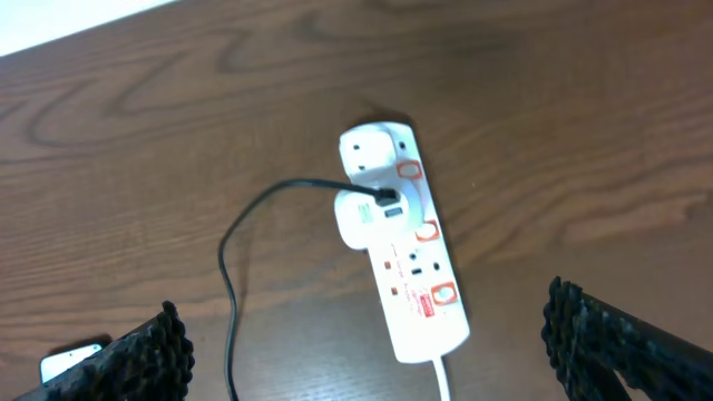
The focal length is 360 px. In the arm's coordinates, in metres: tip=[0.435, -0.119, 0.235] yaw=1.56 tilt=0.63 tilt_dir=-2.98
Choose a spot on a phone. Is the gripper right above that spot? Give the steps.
Phone: pixel (52, 362)
Where the gripper would land: (385, 287)
Offset right in the picture ≈ -0.334 m
Offset up in the picture ≈ -0.082 m
Picture right, in the arm's axes = (cos(yaw), sin(yaw)) = (cos(1.56), sin(1.56)) = (0.011, 1.000)
Picture up, in the arm's axes = (-sin(yaw), cos(yaw)) = (-1.000, 0.011)
Move = offset right × picture right + offset up × picture up = -0.334 × (0.011, 1.000) + (-0.082) × (-1.000, 0.011) = (0.078, -0.335) m
New position = tip + move = (0.435, -0.119) + (0.078, -0.335) = (0.513, -0.454) m
Length of the move = √(0.078² + (-0.335)²) = 0.344 m
Lined up (within 0.02 m)? 0.344 ≥ 0.02, so no
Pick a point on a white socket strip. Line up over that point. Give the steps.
White socket strip: pixel (394, 230)
Where the gripper would land: (385, 287)
Offset right in the picture ≈ 0.009 m
Offset up in the picture ≈ 0.045 m
Picture right, in the arm's axes = (cos(yaw), sin(yaw)) = (cos(1.56), sin(1.56)) = (0.011, 1.000)
Picture up, in the arm's axes = (-sin(yaw), cos(yaw)) = (-1.000, 0.011)
Move = offset right × picture right + offset up × picture up = 0.009 × (0.011, 1.000) + 0.045 × (-1.000, 0.011) = (-0.045, 0.009) m
New position = tip + move = (0.435, -0.119) + (-0.045, 0.009) = (0.390, -0.110) m
Length of the move = √((-0.045)² + 0.009²) = 0.046 m
Lined up already (within 0.02 m)? 0.046 ≥ 0.02, so no
